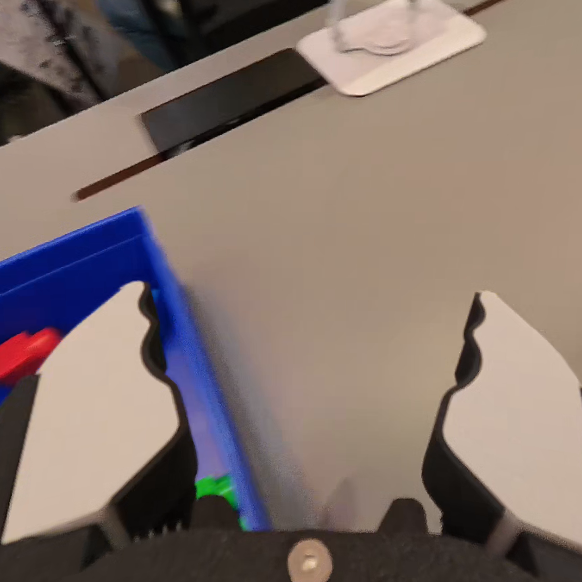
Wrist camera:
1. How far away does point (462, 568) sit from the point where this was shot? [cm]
4.6 cm.
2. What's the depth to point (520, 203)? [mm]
381 mm.
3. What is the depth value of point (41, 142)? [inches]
22.2 in.
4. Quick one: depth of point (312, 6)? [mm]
1130 mm.
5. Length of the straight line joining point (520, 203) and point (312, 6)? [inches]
41.9 in.
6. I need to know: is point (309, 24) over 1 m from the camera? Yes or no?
No.
